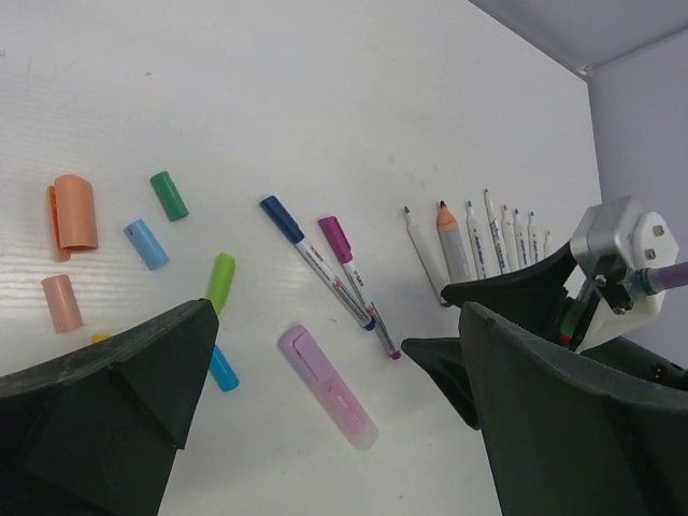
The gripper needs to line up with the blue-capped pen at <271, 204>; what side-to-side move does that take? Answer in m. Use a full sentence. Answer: Laterally, the blue-capped pen at <271, 204> lies away from the gripper tips by 0.054m to the left.
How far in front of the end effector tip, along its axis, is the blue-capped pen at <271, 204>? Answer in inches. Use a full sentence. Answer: Looking down the gripper's axis, the fingertips are behind the blue-capped pen at <271, 204> by 5.7in.
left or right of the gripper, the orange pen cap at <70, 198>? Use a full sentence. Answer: To center on the orange pen cap at <70, 198>, the arm must translate left.
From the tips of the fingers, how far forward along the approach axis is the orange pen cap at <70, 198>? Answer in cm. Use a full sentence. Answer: The forward offset of the orange pen cap at <70, 198> from the gripper's fingertips along the gripper's axis is 8.3cm.
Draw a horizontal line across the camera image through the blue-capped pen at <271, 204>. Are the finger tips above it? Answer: No.
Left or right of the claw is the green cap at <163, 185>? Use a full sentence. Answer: Measured against the claw, the green cap at <163, 185> lies left.
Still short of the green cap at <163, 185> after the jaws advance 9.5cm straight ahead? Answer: Yes.
